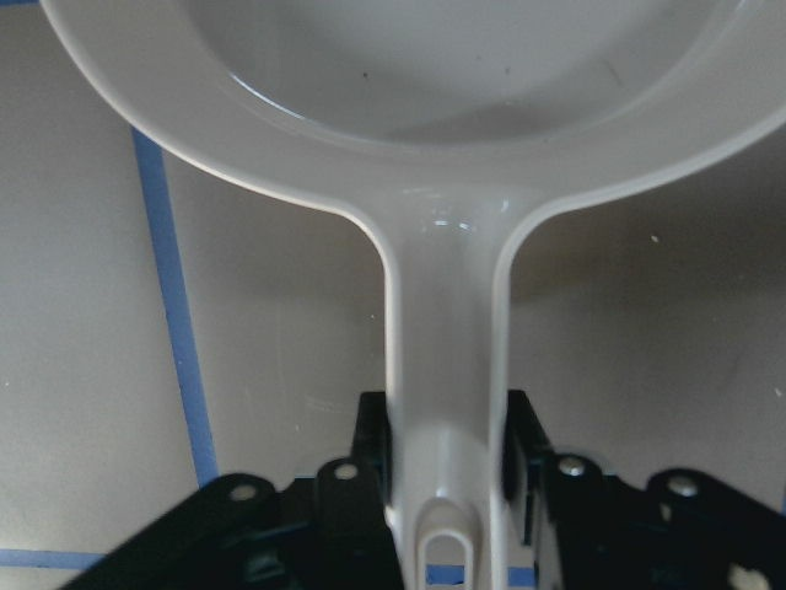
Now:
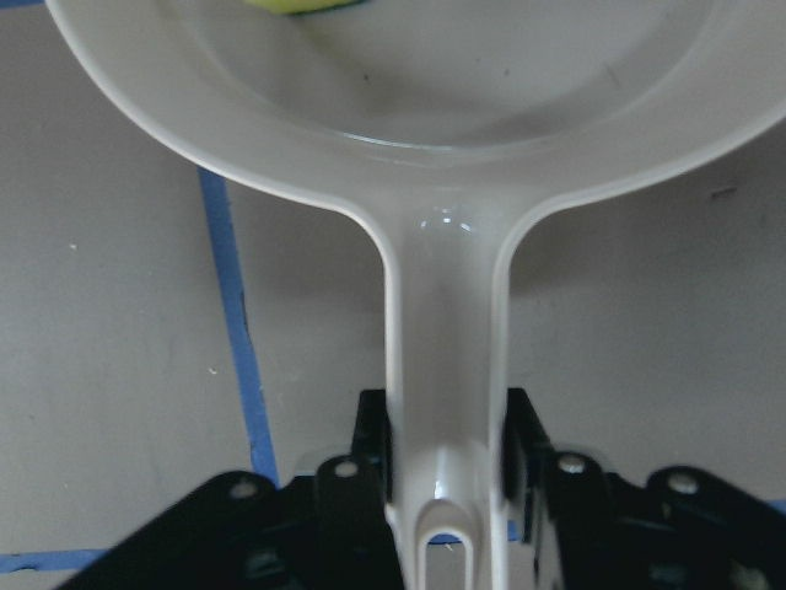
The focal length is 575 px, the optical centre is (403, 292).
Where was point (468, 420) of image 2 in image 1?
moved
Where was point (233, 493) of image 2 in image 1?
on the gripper
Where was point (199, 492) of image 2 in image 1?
on the gripper
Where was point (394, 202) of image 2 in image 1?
moved
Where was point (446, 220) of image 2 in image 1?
moved
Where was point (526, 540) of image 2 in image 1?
on the gripper
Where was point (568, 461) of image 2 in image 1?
on the gripper
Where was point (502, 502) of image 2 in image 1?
moved
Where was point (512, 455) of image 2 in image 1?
on the gripper
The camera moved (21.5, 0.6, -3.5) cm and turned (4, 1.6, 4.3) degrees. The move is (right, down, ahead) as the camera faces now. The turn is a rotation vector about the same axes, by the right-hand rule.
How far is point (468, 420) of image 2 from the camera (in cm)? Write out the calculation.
Match in image 1: it moved, so can't triangulate
Estimated depth ≈ 14.9 cm
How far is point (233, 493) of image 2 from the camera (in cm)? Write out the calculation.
Match in image 1: it moves with the camera, so can't triangulate
Estimated depth ≈ 10.2 cm
